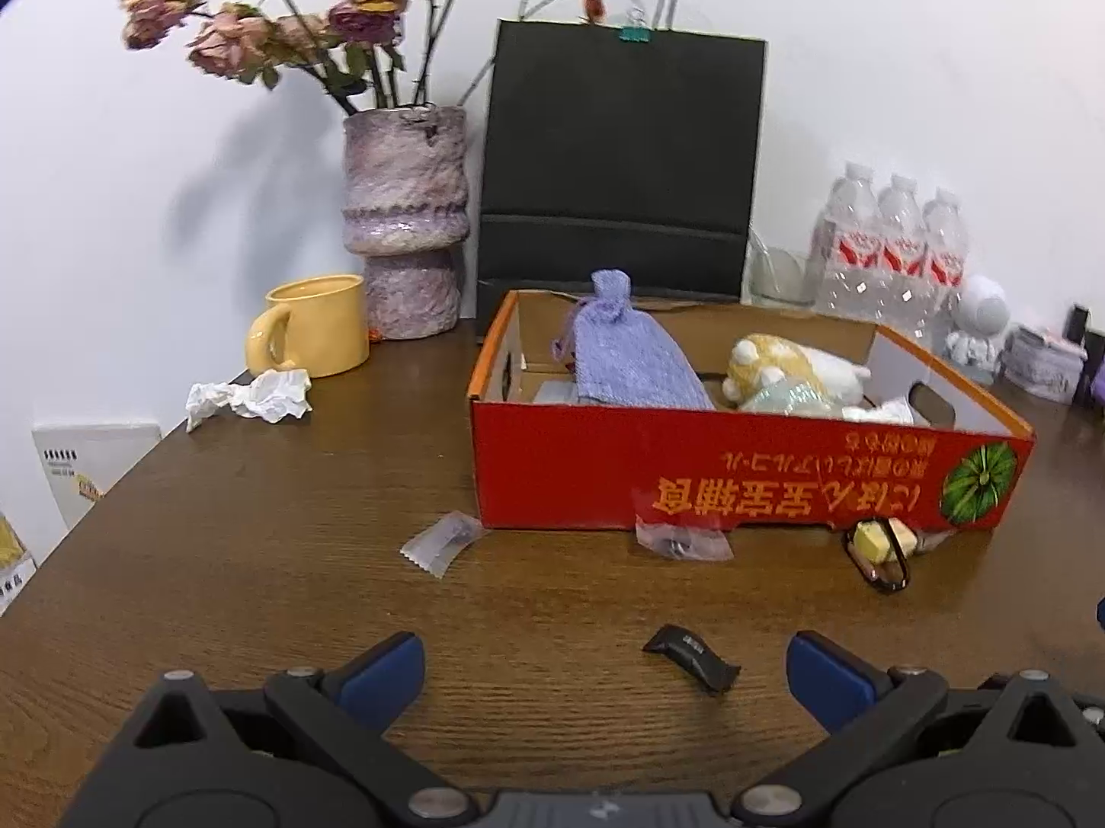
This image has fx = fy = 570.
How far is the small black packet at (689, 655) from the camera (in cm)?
23.0
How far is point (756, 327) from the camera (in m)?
0.459
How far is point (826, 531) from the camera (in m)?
0.304
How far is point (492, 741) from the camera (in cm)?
18.5
